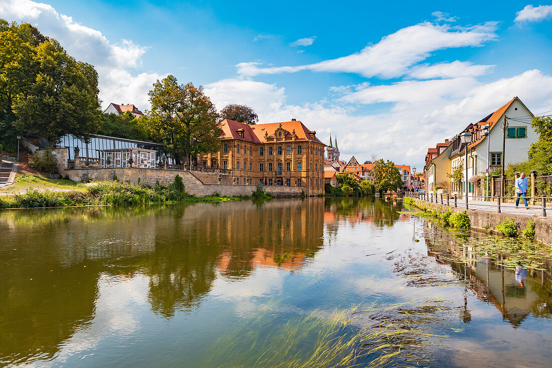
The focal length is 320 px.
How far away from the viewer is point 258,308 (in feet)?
20.1

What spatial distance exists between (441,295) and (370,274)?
1.90 m

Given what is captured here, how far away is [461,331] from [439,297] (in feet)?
5.27

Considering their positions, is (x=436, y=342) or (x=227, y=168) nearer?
(x=436, y=342)

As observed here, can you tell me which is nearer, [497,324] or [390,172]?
[497,324]

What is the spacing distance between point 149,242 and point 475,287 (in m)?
10.4

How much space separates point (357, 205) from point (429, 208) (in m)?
13.9

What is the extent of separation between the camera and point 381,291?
7.08m

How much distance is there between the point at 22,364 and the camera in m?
4.16

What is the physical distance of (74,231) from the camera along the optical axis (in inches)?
551

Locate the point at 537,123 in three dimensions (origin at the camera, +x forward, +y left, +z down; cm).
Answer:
(2308, -1874, -435)

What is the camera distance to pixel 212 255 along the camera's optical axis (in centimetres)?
1009

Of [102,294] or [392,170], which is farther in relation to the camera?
[392,170]

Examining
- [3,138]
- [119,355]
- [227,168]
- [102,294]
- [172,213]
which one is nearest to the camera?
[119,355]

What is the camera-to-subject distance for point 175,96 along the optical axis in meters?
45.4

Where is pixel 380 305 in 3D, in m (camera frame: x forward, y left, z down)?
(6.30, -2.05, 2.37)

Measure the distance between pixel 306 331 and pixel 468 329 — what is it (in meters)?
2.66

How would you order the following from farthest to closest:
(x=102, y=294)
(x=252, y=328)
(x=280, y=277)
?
(x=280, y=277), (x=102, y=294), (x=252, y=328)

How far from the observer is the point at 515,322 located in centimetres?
559

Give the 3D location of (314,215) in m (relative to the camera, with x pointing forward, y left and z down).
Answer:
(25.06, -2.99, 2.46)

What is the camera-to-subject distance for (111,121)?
179 ft

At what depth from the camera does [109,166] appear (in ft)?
126

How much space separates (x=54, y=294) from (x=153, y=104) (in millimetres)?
43540
